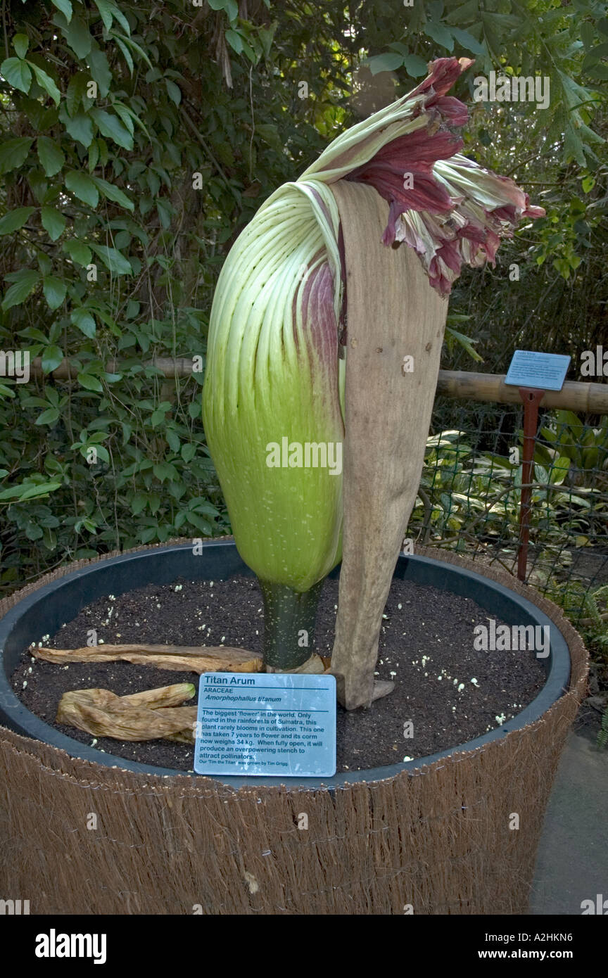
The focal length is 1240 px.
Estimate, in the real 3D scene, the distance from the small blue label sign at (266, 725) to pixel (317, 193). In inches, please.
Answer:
approx. 41.5in
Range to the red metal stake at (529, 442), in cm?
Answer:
approx. 397.4cm
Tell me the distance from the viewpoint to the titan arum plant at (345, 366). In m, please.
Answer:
approx. 2.485m
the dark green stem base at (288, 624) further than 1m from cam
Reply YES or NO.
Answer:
YES
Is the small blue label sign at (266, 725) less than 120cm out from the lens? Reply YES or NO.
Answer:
NO
